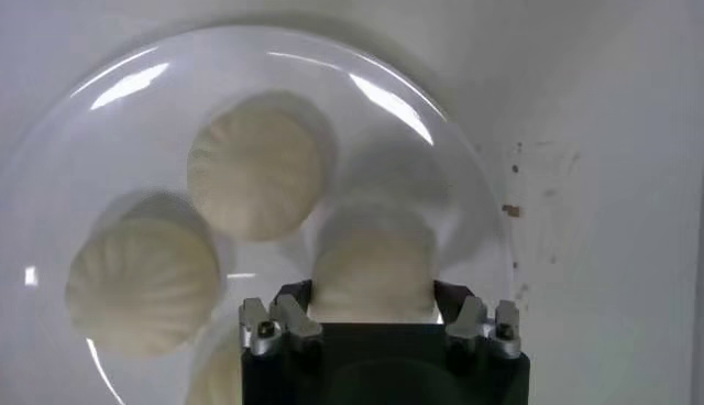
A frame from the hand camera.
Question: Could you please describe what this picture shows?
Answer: A black gripper with metal fittings reaches over a round white plate holding several pale, pleated buns.

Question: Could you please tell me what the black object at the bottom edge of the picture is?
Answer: A robotic gripper

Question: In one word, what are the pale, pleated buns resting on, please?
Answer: Plate

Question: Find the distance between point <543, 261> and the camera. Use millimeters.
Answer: It's roughly 254mm from the lens.

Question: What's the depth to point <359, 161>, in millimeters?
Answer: It's 232mm away.

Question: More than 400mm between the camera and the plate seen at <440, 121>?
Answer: no

